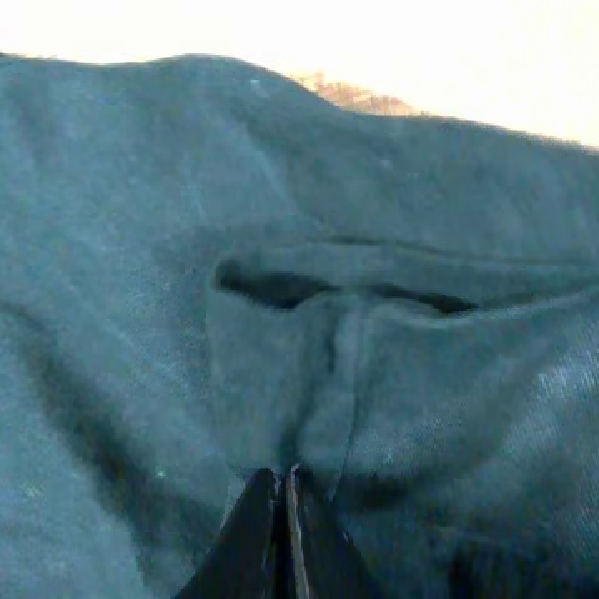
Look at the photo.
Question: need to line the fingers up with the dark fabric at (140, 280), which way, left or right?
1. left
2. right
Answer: 1. left

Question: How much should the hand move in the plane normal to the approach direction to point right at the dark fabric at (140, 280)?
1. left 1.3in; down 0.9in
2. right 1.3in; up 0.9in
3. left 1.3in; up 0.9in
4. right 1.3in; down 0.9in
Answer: 3. left 1.3in; up 0.9in

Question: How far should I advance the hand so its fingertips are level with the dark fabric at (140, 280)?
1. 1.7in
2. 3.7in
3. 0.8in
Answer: 1. 1.7in

